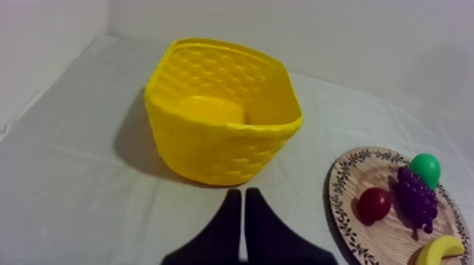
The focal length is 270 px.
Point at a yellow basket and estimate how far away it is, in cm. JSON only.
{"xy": [224, 111], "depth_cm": 48.9}
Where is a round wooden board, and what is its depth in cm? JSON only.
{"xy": [384, 243], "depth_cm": 33.3}
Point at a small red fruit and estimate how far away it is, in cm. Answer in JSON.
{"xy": [374, 204], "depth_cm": 33.9}
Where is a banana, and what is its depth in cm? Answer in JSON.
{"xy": [445, 246], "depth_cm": 29.8}
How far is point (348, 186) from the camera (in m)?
0.402
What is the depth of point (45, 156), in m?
0.316
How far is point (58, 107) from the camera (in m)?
0.396
